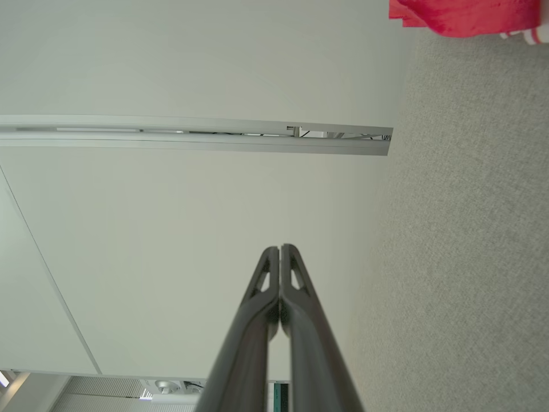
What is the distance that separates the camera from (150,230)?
0.83 m

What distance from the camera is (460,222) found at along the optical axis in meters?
0.21

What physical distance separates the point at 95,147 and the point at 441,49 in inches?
29.99

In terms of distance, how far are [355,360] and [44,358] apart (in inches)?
52.15

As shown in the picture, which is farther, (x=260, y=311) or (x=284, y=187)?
(x=284, y=187)

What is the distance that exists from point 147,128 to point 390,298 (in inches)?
26.16

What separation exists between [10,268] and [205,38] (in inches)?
37.22

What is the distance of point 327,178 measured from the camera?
74.0 cm

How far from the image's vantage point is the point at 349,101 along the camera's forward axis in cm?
66.1

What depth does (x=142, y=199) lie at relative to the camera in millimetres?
788

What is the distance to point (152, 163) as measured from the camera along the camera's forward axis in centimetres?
74.4

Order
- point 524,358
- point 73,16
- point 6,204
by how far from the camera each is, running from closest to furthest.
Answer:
point 524,358, point 73,16, point 6,204

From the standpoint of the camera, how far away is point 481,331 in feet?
0.59

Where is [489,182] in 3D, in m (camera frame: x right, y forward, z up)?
(0.145, 0.188, 0.016)

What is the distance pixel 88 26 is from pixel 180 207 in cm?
44.5

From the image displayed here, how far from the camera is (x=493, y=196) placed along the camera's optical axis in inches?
7.21

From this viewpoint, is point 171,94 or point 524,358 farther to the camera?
point 171,94

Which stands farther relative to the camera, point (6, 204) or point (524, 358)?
point (6, 204)

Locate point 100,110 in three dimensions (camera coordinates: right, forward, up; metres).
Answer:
(-0.418, 0.691, 0.230)

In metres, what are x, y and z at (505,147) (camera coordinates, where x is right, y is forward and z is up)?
(0.146, 0.177, 0.037)

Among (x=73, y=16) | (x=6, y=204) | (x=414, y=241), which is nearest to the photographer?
(x=414, y=241)

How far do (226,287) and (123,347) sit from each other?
55.9 centimetres

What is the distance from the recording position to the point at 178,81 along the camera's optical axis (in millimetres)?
660
